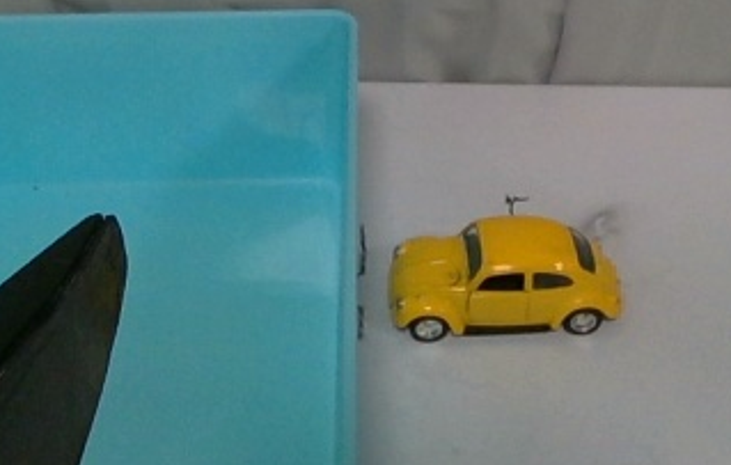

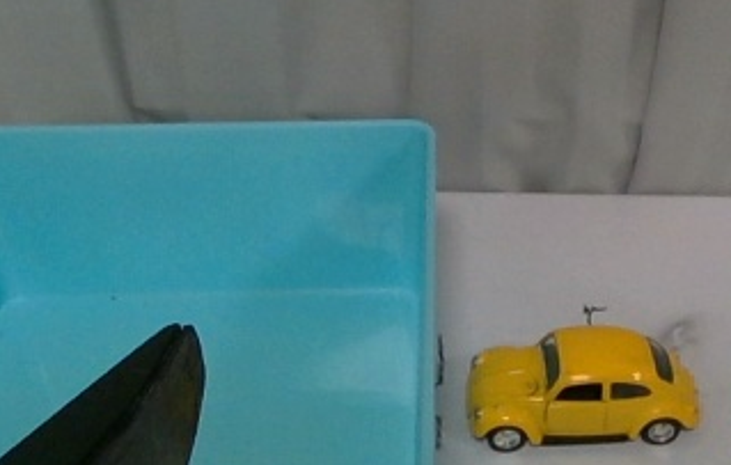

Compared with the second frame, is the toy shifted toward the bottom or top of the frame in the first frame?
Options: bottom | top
top
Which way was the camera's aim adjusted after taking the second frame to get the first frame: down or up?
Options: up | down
down
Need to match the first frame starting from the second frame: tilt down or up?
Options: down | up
down
